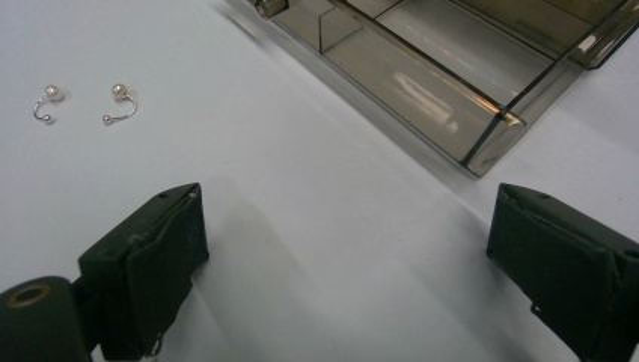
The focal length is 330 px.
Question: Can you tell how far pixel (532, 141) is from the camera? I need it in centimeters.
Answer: The depth of pixel (532, 141) is 11.9 cm.

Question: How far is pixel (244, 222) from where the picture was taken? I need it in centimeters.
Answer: Seen from the camera, pixel (244, 222) lies at a depth of 10.5 cm.

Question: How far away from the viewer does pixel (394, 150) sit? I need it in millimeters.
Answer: Measured from the camera, pixel (394, 150) is 117 mm away.

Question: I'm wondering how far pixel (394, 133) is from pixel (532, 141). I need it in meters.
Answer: distance from pixel (532, 141) to pixel (394, 133) is roughly 0.050 m

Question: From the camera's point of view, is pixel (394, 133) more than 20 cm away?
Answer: Nope.

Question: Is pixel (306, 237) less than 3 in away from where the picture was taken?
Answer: Nope.

